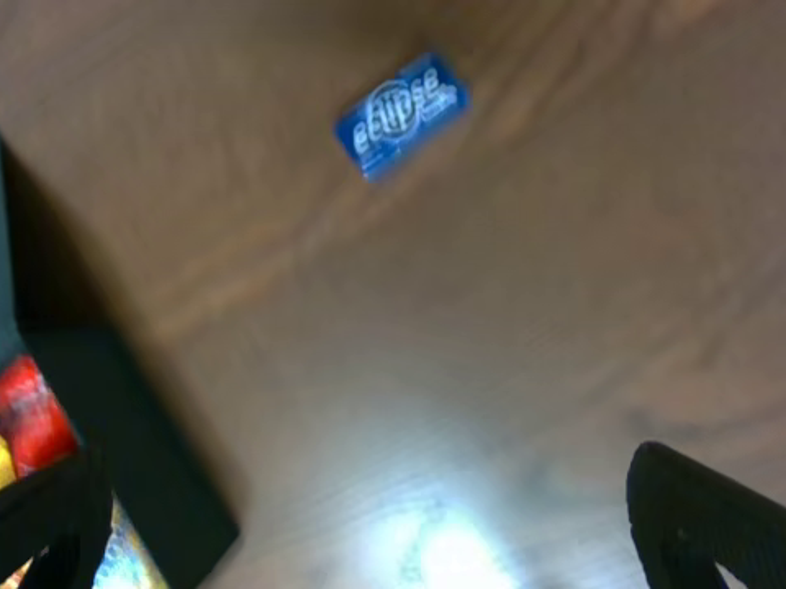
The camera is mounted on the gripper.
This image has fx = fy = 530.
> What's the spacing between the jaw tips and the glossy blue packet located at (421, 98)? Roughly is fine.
26 centimeters
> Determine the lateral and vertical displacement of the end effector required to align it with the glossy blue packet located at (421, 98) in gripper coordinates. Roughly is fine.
right: 3 centimeters / up: 5 centimeters
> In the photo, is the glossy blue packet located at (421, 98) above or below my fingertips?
above
